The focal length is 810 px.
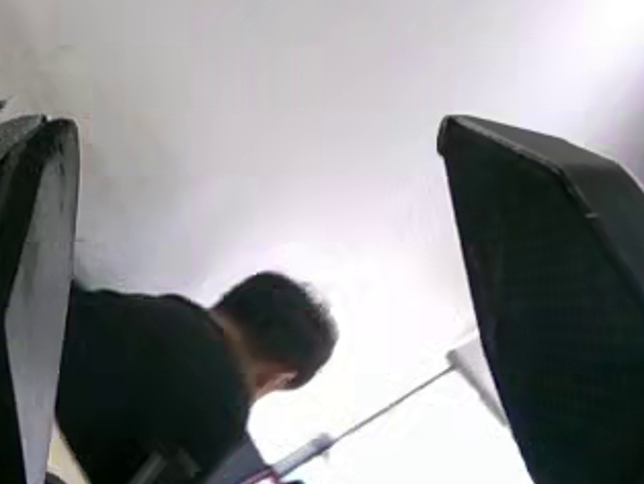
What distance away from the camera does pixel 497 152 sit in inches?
3.49

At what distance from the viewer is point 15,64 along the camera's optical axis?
0.877m

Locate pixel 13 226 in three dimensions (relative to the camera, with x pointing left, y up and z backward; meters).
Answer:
(0.026, 0.001, -0.066)

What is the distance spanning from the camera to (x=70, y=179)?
93 millimetres

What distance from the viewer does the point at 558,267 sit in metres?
0.077

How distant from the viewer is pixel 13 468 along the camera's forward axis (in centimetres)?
6.5

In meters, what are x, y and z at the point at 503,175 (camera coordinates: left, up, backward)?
(-0.018, 0.007, -0.087)

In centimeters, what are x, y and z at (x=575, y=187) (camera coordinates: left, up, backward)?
(-2.2, 0.5, -7.7)

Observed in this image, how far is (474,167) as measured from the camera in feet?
0.310

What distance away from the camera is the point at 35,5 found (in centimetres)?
83.2

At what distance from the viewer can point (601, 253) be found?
7.1cm

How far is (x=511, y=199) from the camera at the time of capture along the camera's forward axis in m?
0.086
